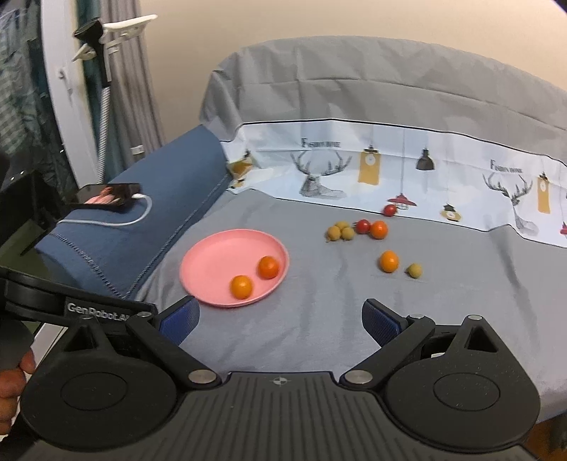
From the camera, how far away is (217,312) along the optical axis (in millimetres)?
412

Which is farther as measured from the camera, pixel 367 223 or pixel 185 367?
pixel 367 223

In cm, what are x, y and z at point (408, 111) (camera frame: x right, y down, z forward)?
(36.1, -36.0, 63.0)

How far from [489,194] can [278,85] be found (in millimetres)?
695

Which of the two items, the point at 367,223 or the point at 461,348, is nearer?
the point at 461,348

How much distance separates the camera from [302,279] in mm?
466

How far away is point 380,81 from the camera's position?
2.023 feet

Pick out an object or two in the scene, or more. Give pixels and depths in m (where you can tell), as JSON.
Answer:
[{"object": "patterned white band", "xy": [408, 170]}, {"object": "pink plate", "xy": [216, 262], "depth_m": 0.496}]

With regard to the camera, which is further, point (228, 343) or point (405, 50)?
point (405, 50)

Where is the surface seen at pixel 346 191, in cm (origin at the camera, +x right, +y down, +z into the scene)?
(17.3, -12.5, 69.1)

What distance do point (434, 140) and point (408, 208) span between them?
9.49 inches

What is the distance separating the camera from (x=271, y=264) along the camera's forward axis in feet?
1.498

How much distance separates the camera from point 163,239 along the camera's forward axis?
494 millimetres

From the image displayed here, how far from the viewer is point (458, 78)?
54.5cm

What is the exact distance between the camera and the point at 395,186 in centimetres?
68.2

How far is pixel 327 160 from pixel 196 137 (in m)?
0.387

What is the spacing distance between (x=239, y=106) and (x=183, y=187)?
346mm

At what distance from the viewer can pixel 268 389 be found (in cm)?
5.3
